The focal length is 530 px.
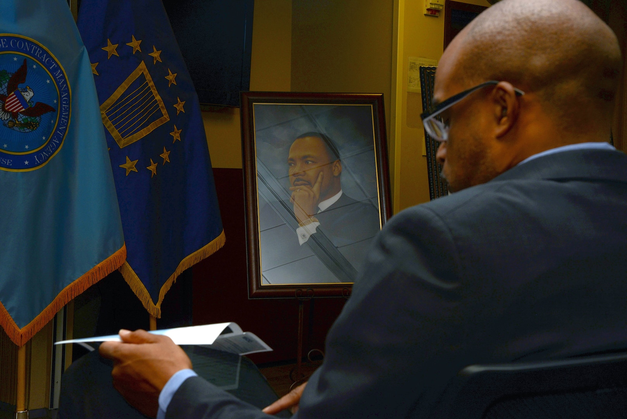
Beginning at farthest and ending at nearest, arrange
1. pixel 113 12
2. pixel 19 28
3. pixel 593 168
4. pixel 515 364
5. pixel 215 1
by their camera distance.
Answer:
pixel 215 1, pixel 113 12, pixel 19 28, pixel 593 168, pixel 515 364

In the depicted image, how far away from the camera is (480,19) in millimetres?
781

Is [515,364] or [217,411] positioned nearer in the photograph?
[515,364]

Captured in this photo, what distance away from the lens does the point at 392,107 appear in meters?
3.03

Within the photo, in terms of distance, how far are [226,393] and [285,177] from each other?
164 centimetres

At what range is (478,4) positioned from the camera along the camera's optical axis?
10.2 ft

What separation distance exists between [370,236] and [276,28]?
6.12ft

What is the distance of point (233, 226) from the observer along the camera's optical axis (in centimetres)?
317

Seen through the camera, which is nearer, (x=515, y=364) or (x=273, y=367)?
(x=515, y=364)

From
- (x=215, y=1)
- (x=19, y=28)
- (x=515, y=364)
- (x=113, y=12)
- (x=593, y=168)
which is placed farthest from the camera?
(x=215, y=1)

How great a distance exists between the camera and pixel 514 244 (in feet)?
1.79

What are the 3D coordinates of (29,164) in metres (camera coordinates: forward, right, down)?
(1.90, -1.03, -0.16)

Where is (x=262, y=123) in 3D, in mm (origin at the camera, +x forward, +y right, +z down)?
(2326, -227, -382)

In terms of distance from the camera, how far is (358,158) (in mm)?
2396

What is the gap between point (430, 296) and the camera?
1.73ft

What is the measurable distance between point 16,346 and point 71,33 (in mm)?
1268

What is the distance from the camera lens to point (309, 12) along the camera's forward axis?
3543 mm

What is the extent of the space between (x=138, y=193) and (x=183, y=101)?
0.46 meters

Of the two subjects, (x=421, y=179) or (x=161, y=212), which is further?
(x=421, y=179)

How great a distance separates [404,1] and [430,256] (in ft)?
8.93

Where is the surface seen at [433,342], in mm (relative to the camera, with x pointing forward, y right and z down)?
(528, 120, 134)

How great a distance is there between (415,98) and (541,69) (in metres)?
2.37

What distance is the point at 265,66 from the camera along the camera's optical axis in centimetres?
350
